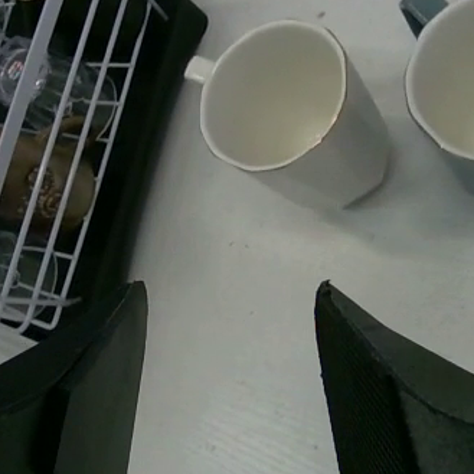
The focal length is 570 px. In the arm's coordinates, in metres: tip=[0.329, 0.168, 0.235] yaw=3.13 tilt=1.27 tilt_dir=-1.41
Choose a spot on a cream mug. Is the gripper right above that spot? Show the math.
Cream mug: pixel (287, 113)
Going straight down, the gripper lands at: (414, 354)
Gap right in the picture ≈ -0.041 m
Gap up in the picture ≈ 0.131 m
Picture right, in the arm's axes = (cos(yaw), sin(yaw)) = (cos(3.13), sin(3.13)) = (-1.000, 0.012)
Picture up, in the arm's axes = (-sin(yaw), cos(yaw)) = (-0.012, -1.000)
Move = gap right × picture right + gap up × picture up = -0.041 × (-1.000, 0.012) + 0.131 × (-0.012, -1.000) = (0.039, -0.131) m
Goal = tip + move = (0.329, 0.168) + (0.039, -0.131) = (0.368, 0.037) m
Distance to move = √(0.039² + (-0.131)²) = 0.137 m
Lined up (within 0.02 m)? 0.137 ≥ 0.02, so no
